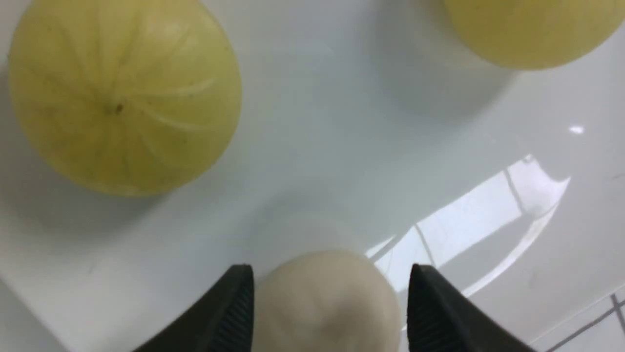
The distance from the camera to the beige-white bun at pixel column 324, row 308 is 161 millimeters.
The estimated distance from the plate at pixel column 342, row 122 to the beige-white bun at pixel column 324, row 308 is 68 millimeters.
Between point column 571, row 174 and point column 78, row 175, the one closer to the camera is point column 78, row 175.
The camera's distance to the plate at pixel column 342, row 122 comes out to 152 millimeters.
The distance from the camera to point column 348, row 121 is 152 millimeters.
